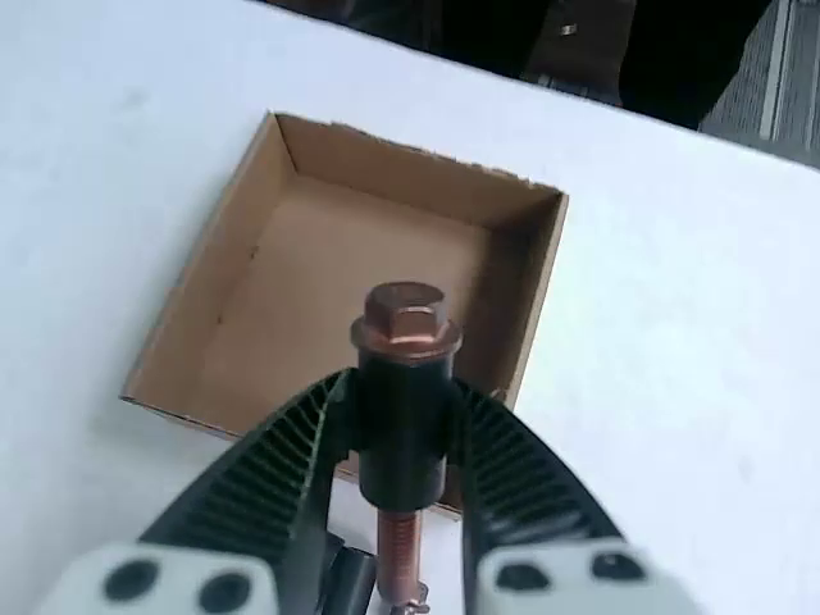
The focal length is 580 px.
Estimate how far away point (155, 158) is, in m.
0.331
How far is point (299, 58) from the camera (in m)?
0.362
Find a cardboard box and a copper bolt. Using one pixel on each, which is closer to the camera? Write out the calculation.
Cardboard box: pixel (331, 210), depth ≈ 32.0 cm
Copper bolt: pixel (400, 528), depth ≈ 14.2 cm
Comparison: 14.2 < 32.0
Closer: copper bolt
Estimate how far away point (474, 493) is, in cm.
9.5
